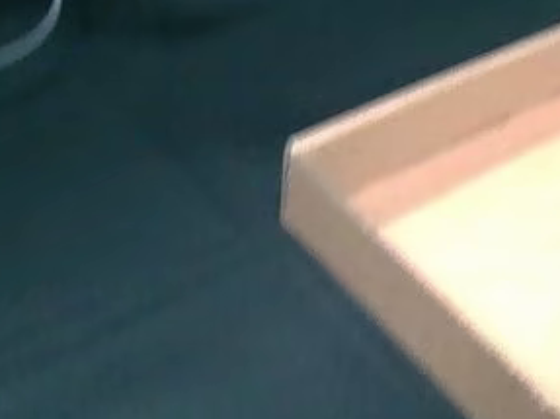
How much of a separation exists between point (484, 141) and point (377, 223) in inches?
3.10

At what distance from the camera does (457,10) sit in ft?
1.45

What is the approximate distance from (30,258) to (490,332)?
17.6 cm

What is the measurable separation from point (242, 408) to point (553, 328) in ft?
0.40

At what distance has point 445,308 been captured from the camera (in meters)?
0.24

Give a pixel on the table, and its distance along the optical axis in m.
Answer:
(116, 367), 0.262 m

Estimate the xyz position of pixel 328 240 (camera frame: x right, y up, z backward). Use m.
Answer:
(0.018, -0.012, -0.290)

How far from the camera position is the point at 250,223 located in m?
0.32

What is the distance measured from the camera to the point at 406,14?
17.14 inches

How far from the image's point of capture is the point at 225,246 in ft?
1.00

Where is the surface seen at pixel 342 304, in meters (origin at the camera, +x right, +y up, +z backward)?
(0.024, -0.036, -0.288)

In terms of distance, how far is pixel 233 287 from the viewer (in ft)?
0.95

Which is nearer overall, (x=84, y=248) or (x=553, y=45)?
(x=84, y=248)

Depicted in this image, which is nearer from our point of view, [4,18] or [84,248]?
[84,248]

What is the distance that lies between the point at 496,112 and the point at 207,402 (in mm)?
198

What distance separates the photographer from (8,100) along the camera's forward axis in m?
0.36

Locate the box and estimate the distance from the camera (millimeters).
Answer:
(484, 367), 239 millimeters

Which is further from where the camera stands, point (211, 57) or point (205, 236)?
point (211, 57)

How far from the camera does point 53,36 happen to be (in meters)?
0.39
